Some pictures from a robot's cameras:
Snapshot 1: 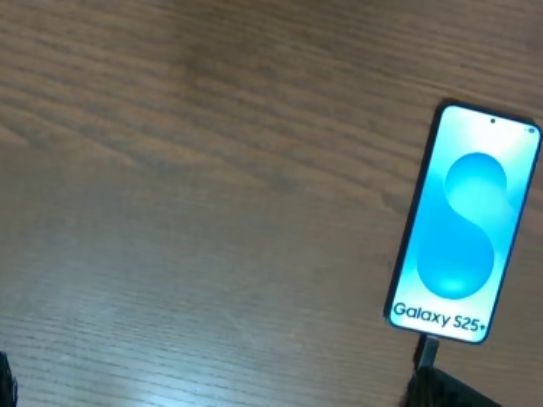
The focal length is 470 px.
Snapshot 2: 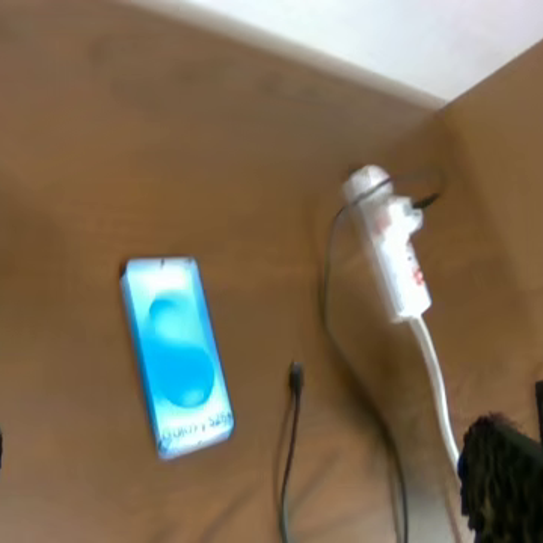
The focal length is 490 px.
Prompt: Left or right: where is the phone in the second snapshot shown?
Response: left

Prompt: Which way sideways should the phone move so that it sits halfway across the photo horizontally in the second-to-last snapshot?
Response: left

